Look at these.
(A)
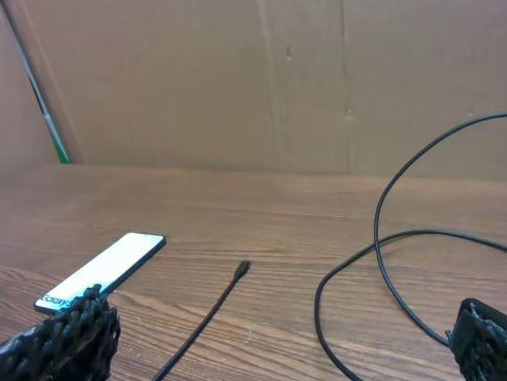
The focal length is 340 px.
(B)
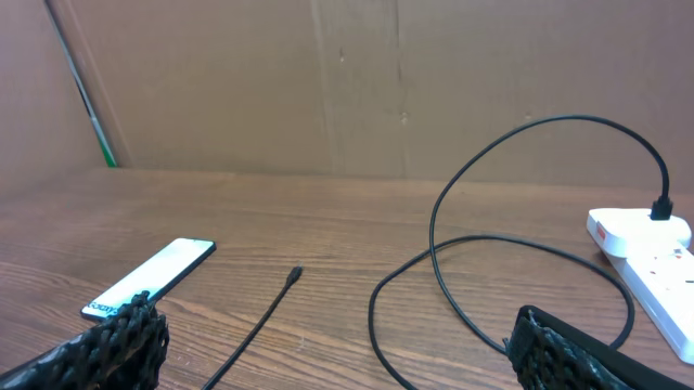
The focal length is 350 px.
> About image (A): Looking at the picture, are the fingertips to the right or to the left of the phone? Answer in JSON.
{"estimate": "right"}
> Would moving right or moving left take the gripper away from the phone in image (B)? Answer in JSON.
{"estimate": "right"}
